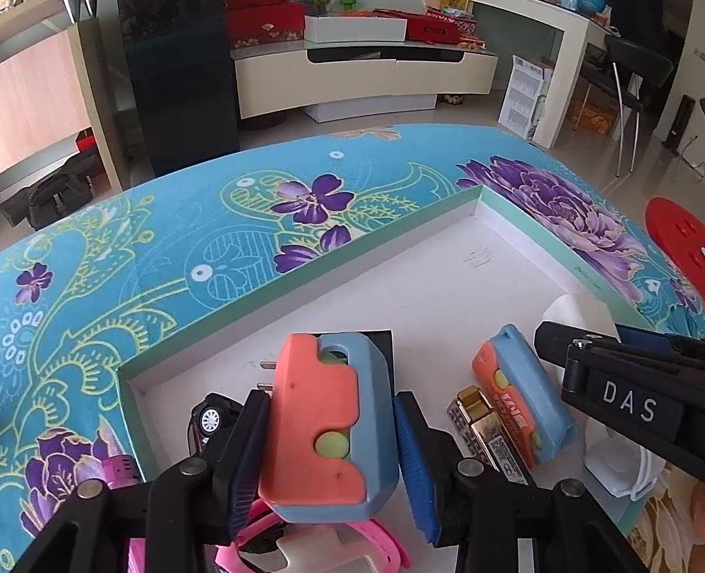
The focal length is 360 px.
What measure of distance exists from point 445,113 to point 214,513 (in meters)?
1.84

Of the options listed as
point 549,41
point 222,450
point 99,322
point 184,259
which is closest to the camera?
point 222,450

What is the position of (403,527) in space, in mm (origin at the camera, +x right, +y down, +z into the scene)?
(26, 111, 137)

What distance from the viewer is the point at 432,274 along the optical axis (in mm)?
241

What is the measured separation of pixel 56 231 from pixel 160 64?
2.918ft

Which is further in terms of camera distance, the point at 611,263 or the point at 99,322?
the point at 611,263

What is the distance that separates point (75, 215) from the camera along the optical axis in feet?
0.85

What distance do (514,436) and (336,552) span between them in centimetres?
10.1

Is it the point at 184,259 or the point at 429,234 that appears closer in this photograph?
the point at 184,259

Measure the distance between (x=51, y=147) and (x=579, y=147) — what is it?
8.558 ft

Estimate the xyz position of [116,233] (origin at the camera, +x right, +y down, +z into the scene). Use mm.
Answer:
(-192, -47, 242)

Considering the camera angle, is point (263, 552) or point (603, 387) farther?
point (263, 552)

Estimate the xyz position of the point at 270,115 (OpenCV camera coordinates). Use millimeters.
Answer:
(-316, -692, 1279)

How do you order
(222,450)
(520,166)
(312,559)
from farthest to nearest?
(520,166), (312,559), (222,450)

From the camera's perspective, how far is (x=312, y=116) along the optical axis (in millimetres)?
1372

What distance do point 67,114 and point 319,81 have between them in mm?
928

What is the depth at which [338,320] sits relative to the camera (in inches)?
8.32

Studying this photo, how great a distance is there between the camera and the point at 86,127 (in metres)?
0.91

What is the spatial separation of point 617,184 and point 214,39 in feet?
6.36

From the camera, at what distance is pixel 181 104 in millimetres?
931

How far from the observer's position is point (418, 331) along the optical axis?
21.0 centimetres

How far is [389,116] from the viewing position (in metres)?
1.47

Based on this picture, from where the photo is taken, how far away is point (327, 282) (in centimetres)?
21.9
